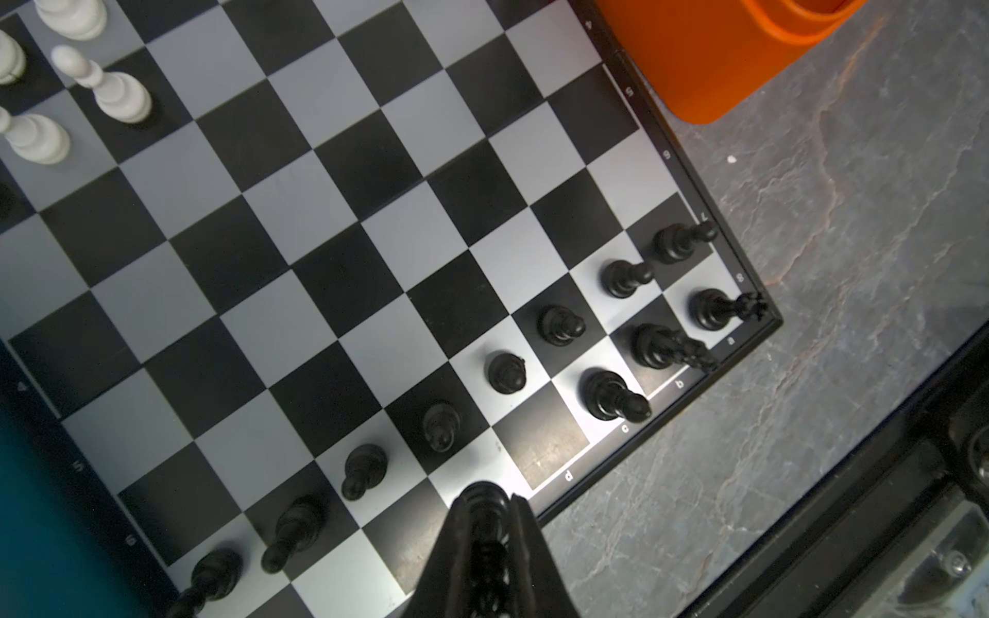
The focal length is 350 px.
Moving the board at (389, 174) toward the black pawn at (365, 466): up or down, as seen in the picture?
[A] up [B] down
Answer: B
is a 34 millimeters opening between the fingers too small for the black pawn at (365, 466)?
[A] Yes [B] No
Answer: B
